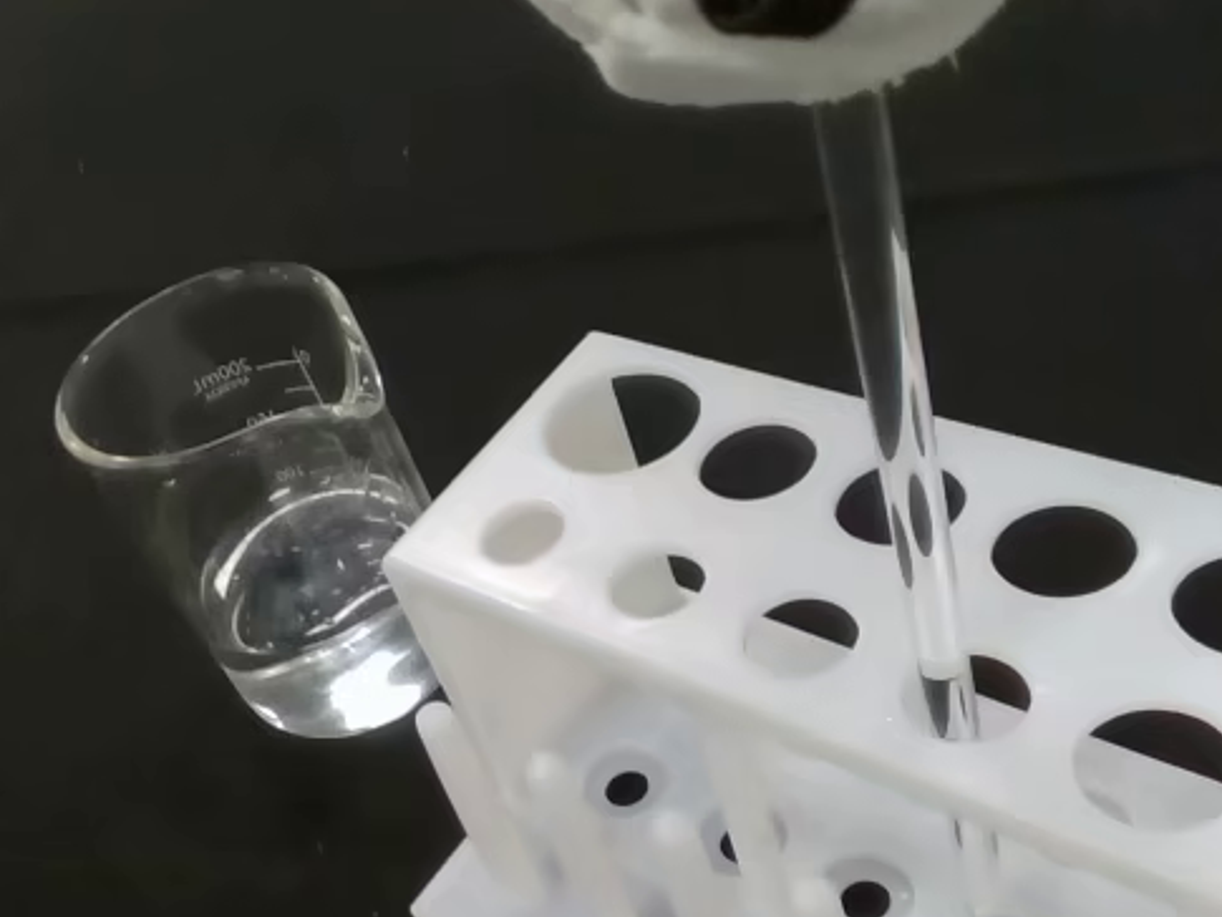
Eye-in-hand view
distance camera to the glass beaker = 382 mm
